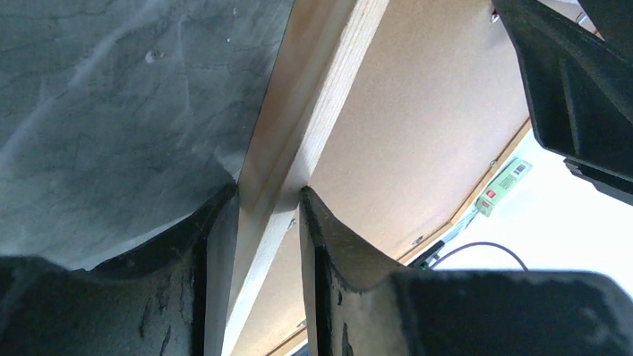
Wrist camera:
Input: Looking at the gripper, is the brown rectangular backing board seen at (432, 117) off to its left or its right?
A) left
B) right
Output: B
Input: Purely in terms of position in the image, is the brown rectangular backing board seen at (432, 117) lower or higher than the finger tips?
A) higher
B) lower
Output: A
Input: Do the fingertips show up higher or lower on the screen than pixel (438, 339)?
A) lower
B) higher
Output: B
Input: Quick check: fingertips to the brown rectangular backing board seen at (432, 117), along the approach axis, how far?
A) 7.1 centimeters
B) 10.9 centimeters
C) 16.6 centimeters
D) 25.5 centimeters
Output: A
